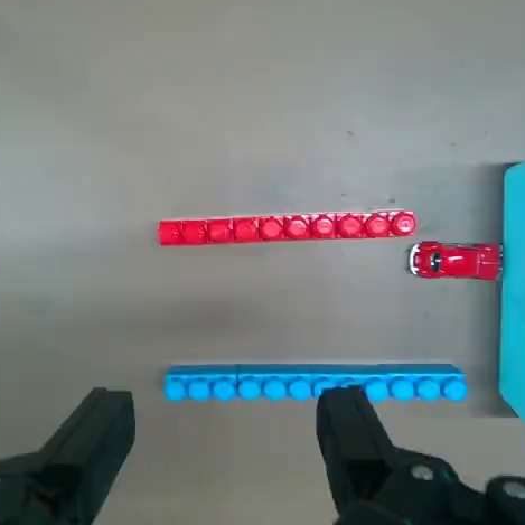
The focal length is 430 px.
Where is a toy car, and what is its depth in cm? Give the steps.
Location: (456, 262)
Edge pixels: (408, 259), (500, 262)
Span in pixels = √((500 - 408)² + (262 - 259)²) = 92 px
Physical span ≈ 10.8 cm
Distance = focal length × physical span / span in pixels = 430 × 10.8 / 92 = 50.5 cm
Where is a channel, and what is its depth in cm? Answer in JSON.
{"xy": [286, 307], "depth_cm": 57.7}
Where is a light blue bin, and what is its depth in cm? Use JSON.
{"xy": [523, 291], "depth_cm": 49.6}
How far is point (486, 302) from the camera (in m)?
0.56
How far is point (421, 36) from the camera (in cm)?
52.9
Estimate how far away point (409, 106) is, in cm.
54.0
